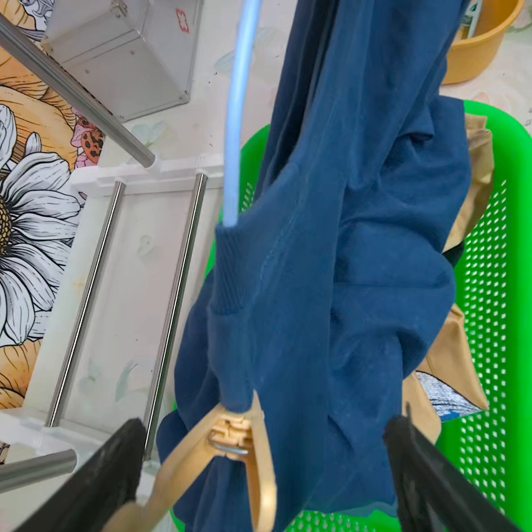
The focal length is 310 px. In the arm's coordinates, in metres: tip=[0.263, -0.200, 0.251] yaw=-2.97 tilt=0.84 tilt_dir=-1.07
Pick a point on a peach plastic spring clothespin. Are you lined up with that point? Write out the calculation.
Peach plastic spring clothespin: pixel (244, 440)
Going straight down, the gripper lands at: (273, 435)
Offset right in the picture ≈ -0.011 m
Offset up in the picture ≈ -0.002 m
Picture right, in the arm's axes = (cos(yaw), sin(yaw)) = (cos(-2.97), sin(-2.97)) = (-0.985, -0.171)
Picture up, in the arm's axes = (-sin(yaw), cos(yaw)) = (0.171, -0.985)
Move = offset right · picture right + offset up · picture up = -0.011 · (-0.985, -0.171) + (-0.002) · (0.171, -0.985) = (0.010, 0.004) m
New position = tip + move = (0.263, -0.200) + (0.010, 0.004) = (0.273, -0.196) m
Distance to move = √(0.010² + 0.004²) = 0.011 m
Lined up (within 0.02 m)? 0.011 < 0.02, so yes
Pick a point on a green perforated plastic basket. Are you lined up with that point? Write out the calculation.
Green perforated plastic basket: pixel (503, 283)
Going straight down, the gripper lands at: (273, 435)
Offset right in the picture ≈ 0.122 m
Offset up in the picture ≈ 0.074 m
Picture right, in the arm's axes = (cos(yaw), sin(yaw)) = (cos(-2.97), sin(-2.97)) = (-0.985, -0.171)
Picture up, in the arm's axes = (-sin(yaw), cos(yaw)) = (0.171, -0.985)
Move = offset right · picture right + offset up · picture up = 0.122 · (-0.985, -0.171) + 0.074 · (0.171, -0.985) = (-0.108, -0.094) m
New position = tip + move = (0.263, -0.200) + (-0.108, -0.094) = (0.155, -0.294) m
Distance to move = √((-0.108)² + (-0.094)²) = 0.143 m
Lined up (within 0.02 m)? 0.143 ≥ 0.02, so no
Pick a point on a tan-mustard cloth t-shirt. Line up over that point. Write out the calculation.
Tan-mustard cloth t-shirt: pixel (456, 350)
Going straight down, the gripper lands at: (273, 435)
Offset right in the picture ≈ 0.082 m
Offset up in the picture ≈ 0.030 m
Picture right, in the arm's axes = (cos(yaw), sin(yaw)) = (cos(-2.97), sin(-2.97)) = (-0.985, -0.171)
Picture up, in the arm's axes = (-sin(yaw), cos(yaw)) = (0.171, -0.985)
Move = offset right · picture right + offset up · picture up = 0.082 · (-0.985, -0.171) + 0.030 · (0.171, -0.985) = (-0.076, -0.044) m
New position = tip + move = (0.263, -0.200) + (-0.076, -0.044) = (0.187, -0.244) m
Distance to move = √((-0.076)² + (-0.044)²) = 0.088 m
Lined up already (within 0.02 m)? 0.088 ≥ 0.02, so no
